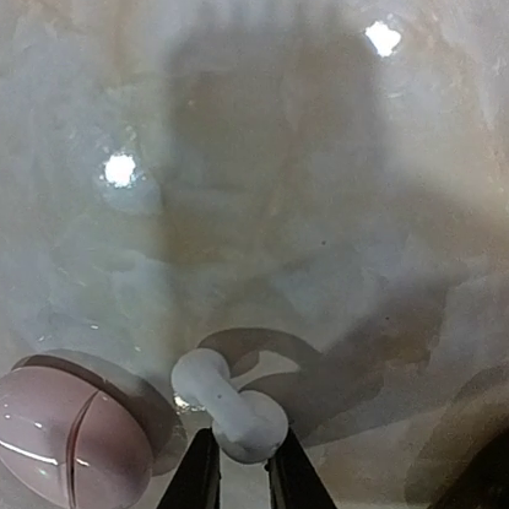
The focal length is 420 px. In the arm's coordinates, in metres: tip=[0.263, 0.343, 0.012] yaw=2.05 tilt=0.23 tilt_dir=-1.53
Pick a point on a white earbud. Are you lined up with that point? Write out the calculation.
White earbud: pixel (249, 421)
Where the gripper would land: (246, 435)
Offset right in the picture ~ 0.003 m
Offset up in the picture ~ 0.019 m
Picture right, in the arm's axes = (cos(yaw), sin(yaw)) = (cos(2.05), sin(2.05)) = (-0.461, 0.887)
Picture up, in the arm's axes = (-sin(yaw), cos(yaw)) = (-0.887, -0.461)
Move = offset right * picture right + offset up * picture up = 0.003 * (-0.461, 0.887) + 0.019 * (-0.887, -0.461) = (-0.018, -0.006) m
Goal = tip + move = (0.263, 0.343) + (-0.018, -0.006) = (0.245, 0.337) m
Distance to move = sqrt((-0.018)**2 + (-0.006)**2) = 0.019 m
Lined up (within 0.02 m)? 0.019 < 0.02, so yes
